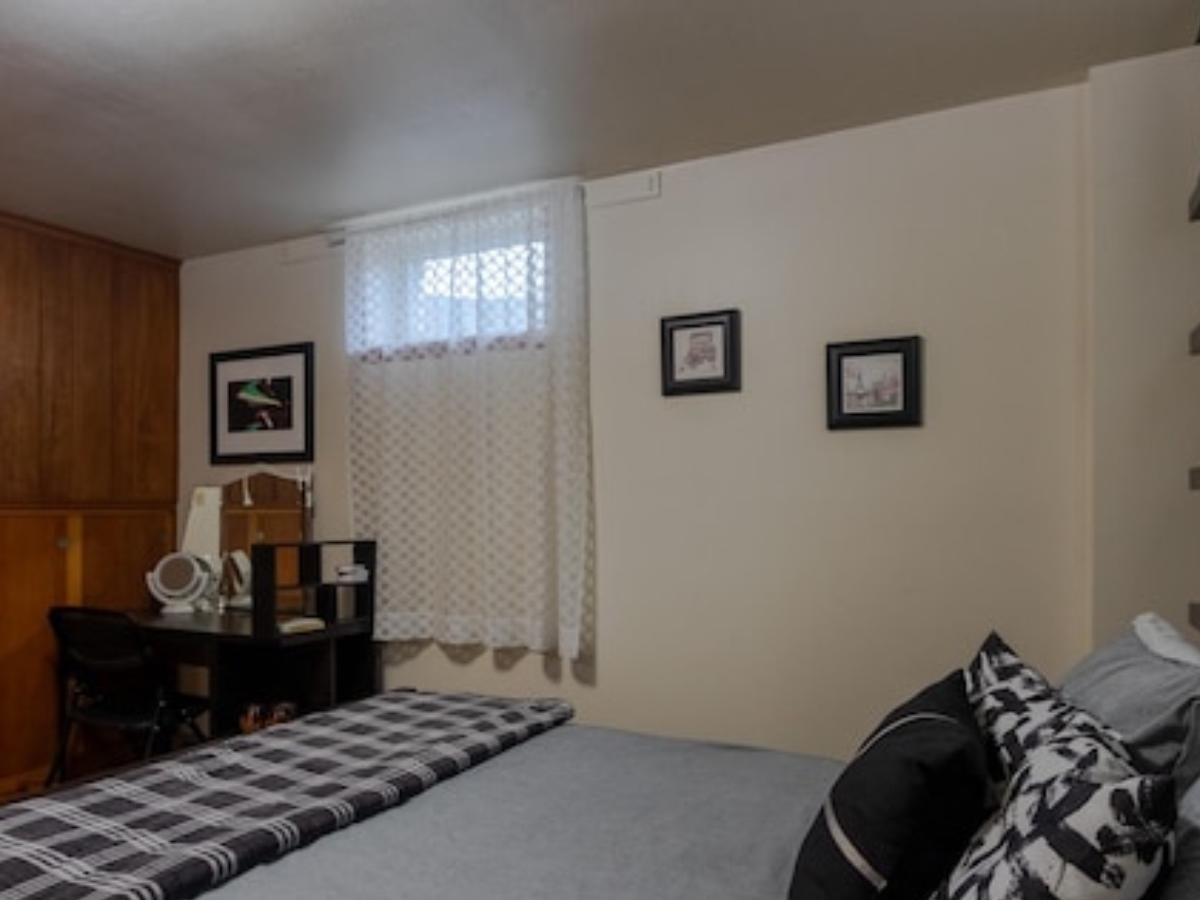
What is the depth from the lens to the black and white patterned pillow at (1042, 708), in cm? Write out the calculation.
Opposite edges: (983, 639), (1131, 764)
Physical size across the view ≈ 27.5 cm
Size in pixels = sqrt((1131 - 983)^2 + (764 - 639)^2) = 194 px
Focal length ≈ 880 px
Distance = focal length * physical size / size in pixels = 880 * 27.5 / 194 = 124.7 cm
